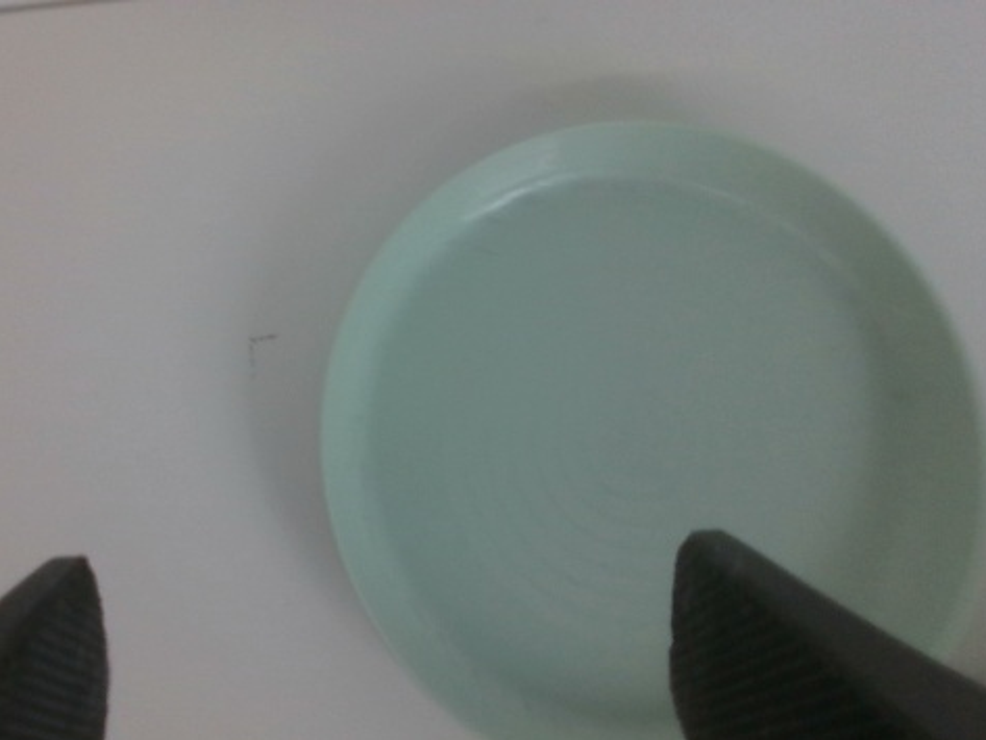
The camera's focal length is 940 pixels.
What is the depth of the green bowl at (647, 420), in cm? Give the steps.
Real size: about 19.4 cm
Opposite edges: (339, 540), (947, 319)
Size in the image = sqrt((947 - 339)^2 + (540 - 319)^2) = 647 px
Depth = focal length * real size / size in the image = 940 * 19.4 / 647 = 28.2 cm
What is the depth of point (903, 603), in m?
0.28
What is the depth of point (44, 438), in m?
0.29
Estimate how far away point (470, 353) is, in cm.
29.9
